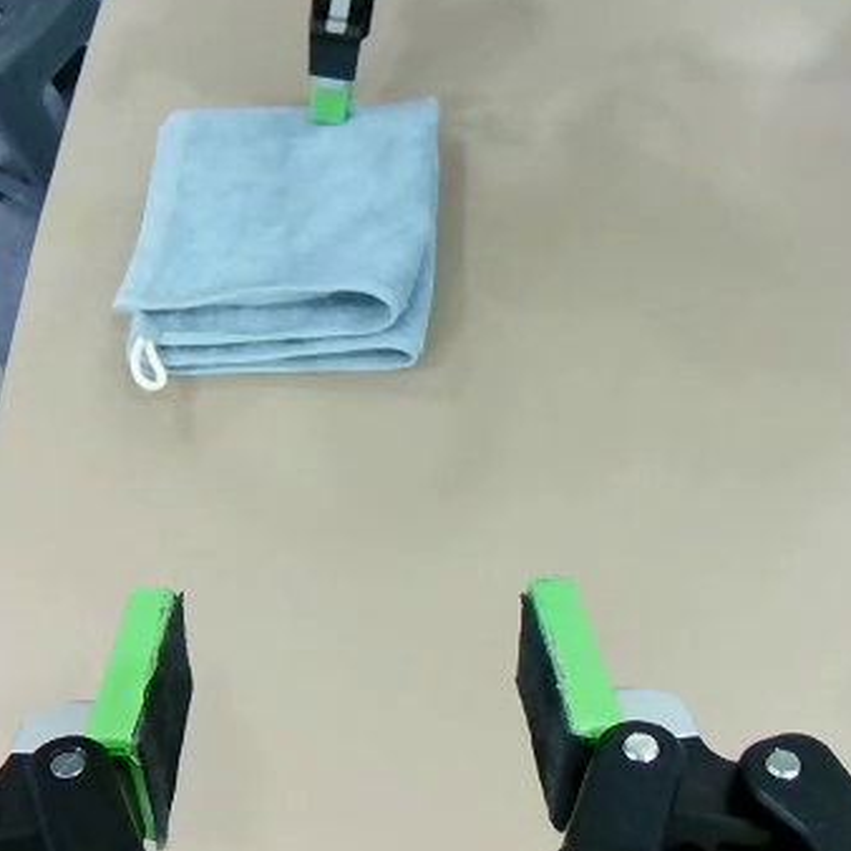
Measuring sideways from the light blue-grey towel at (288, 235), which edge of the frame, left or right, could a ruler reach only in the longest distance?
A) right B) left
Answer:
A) right
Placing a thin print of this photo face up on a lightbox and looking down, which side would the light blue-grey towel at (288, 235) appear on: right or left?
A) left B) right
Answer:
A) left
